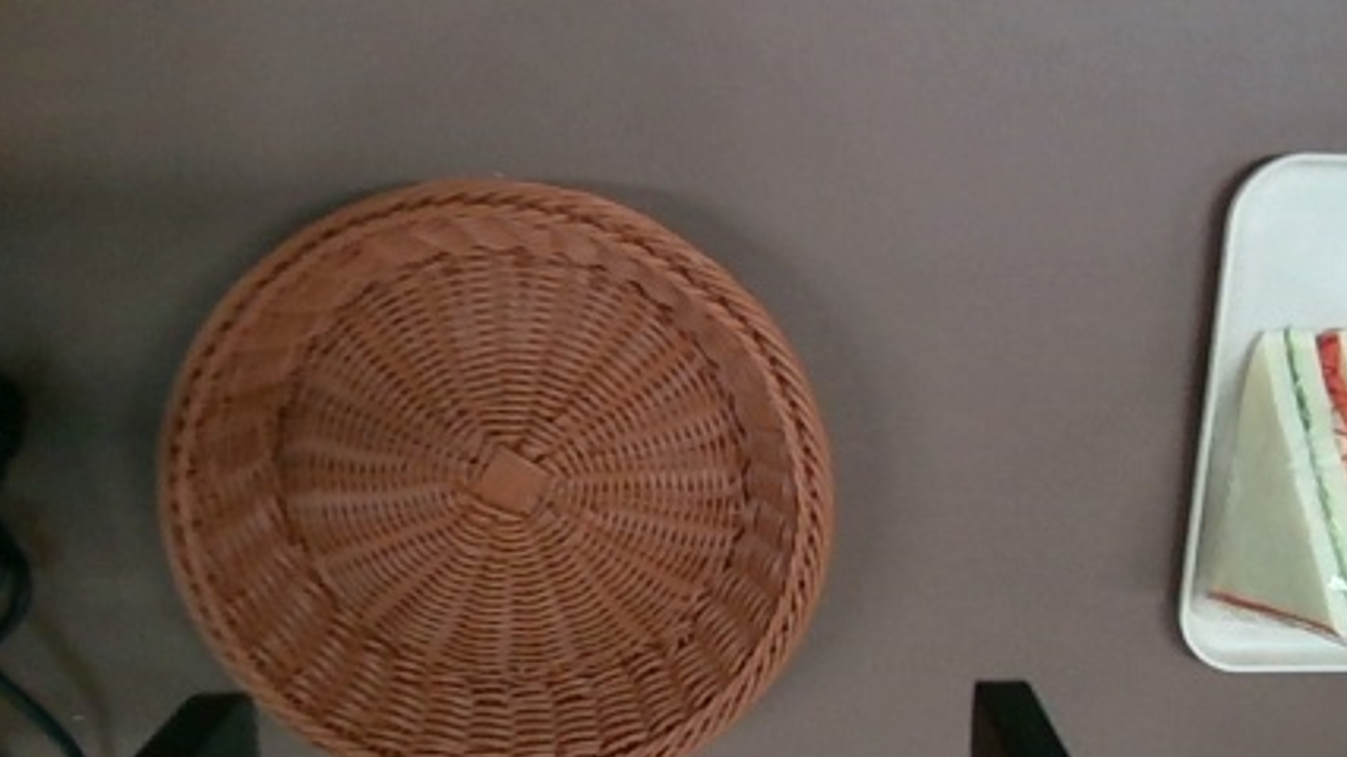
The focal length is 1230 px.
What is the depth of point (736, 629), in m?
0.57
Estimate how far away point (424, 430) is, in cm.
56.7
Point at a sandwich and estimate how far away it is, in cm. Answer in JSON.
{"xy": [1304, 540], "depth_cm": 53.1}
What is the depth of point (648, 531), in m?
0.58
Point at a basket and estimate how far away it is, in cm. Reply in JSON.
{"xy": [496, 452], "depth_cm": 57.0}
